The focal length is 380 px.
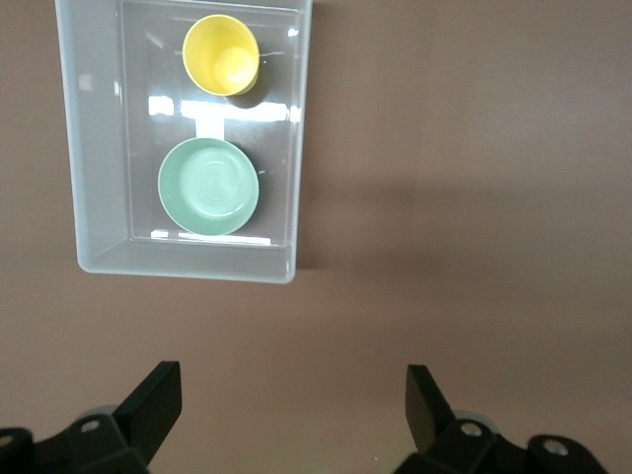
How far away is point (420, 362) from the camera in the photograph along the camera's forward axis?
0.572 meters

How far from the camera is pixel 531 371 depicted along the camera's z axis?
581mm

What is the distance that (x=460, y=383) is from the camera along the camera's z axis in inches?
22.94

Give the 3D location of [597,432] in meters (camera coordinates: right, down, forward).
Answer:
(0.449, 0.307, 0.612)

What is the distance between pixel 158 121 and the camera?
48.2 centimetres

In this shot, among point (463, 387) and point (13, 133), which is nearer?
point (13, 133)

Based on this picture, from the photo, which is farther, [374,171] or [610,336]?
[610,336]

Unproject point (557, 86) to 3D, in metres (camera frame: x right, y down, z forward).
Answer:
(0.302, -0.196, 0.481)

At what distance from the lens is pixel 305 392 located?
1.904ft

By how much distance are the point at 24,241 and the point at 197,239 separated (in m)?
0.234

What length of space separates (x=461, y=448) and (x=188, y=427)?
0.598 m

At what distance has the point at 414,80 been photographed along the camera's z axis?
1.558 ft

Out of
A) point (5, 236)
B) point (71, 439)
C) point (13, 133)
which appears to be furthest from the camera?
point (5, 236)

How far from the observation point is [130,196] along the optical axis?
1.650 ft

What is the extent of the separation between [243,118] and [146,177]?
0.149 m

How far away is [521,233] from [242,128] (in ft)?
1.321

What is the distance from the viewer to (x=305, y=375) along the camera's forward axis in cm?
57.3
